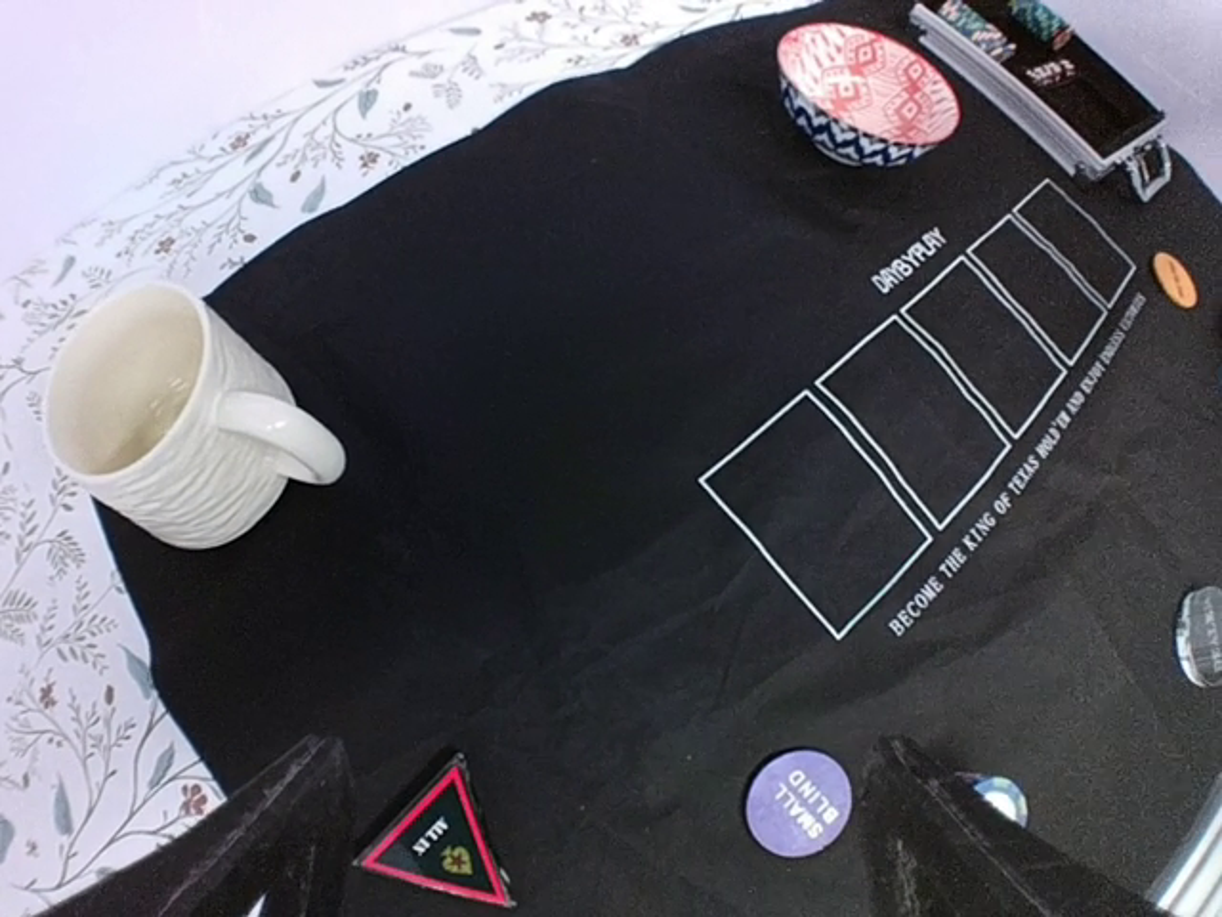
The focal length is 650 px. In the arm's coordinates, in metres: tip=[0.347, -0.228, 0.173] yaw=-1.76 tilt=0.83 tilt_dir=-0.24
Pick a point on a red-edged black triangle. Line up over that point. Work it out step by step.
Red-edged black triangle: at (434, 849)
Spot straight below the gripper: (587, 731)
Error right in the image ≈ -0.061 m
Error up in the image ≈ -0.051 m
Image right, in the arm's axes = (cos(yaw), sin(yaw)) = (cos(-1.76), sin(-1.76)) = (-0.188, -0.982)
Image up, in the arm's axes = (-sin(yaw), cos(yaw)) = (0.982, -0.188)
Move = error right × image right + error up × image up = -0.061 × (-0.188, -0.982) + (-0.051) × (0.982, -0.188) = (-0.039, 0.069) m
New position = tip + move = (0.347, -0.228) + (-0.039, 0.069) = (0.308, -0.159) m
Distance to move = √((-0.039)² + 0.069²) = 0.079 m
Lined up already (within 0.02 m)? 0.079 ≥ 0.02, so no
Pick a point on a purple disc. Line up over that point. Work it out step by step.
Purple disc: at (799, 801)
Spot straight below the gripper: (587, 731)
Error right in the image ≈ 0.088 m
Error up in the image ≈ -0.035 m
Image right, in the arm's axes = (cos(yaw), sin(yaw)) = (cos(-1.76), sin(-1.76)) = (-0.188, -0.982)
Image up, in the arm's axes = (-sin(yaw), cos(yaw)) = (0.982, -0.188)
Move = error right × image right + error up × image up = 0.088 × (-0.188, -0.982) + (-0.035) × (0.982, -0.188) = (-0.051, -0.080) m
New position = tip + move = (0.347, -0.228) + (-0.051, -0.080) = (0.296, -0.308) m
Distance to move = √((-0.051)² + (-0.080)²) = 0.095 m
Lined up already (within 0.02 m)? 0.095 ≥ 0.02, so no
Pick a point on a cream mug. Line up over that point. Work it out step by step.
Cream mug: at (176, 425)
Spot straight below the gripper: (587, 731)
Error right in the image ≈ -0.150 m
Error up in the image ≈ 0.096 m
Image right, in the arm's axes = (cos(yaw), sin(yaw)) = (cos(-1.76), sin(-1.76)) = (-0.188, -0.982)
Image up, in the arm's axes = (-sin(yaw), cos(yaw)) = (0.982, -0.188)
Move = error right × image right + error up × image up = -0.150 × (-0.188, -0.982) + 0.096 × (0.982, -0.188) = (0.122, 0.129) m
New position = tip + move = (0.347, -0.228) + (0.122, 0.129) = (0.469, -0.099) m
Distance to move = √(0.122² + 0.129²) = 0.178 m
Lined up already (within 0.02 m)? 0.178 ≥ 0.02, so no
